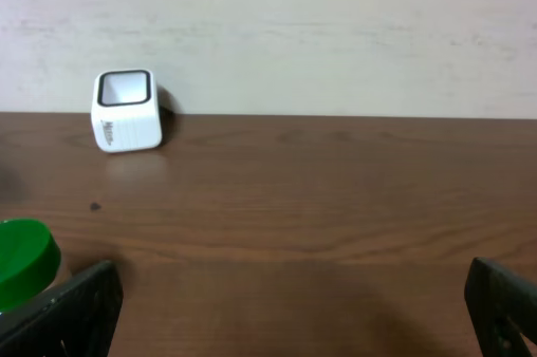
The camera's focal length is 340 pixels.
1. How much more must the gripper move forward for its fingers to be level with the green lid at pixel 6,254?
Approximately 95 mm.
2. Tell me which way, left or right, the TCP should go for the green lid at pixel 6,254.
Left.
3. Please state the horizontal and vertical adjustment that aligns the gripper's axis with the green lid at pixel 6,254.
175 mm left, 65 mm down.
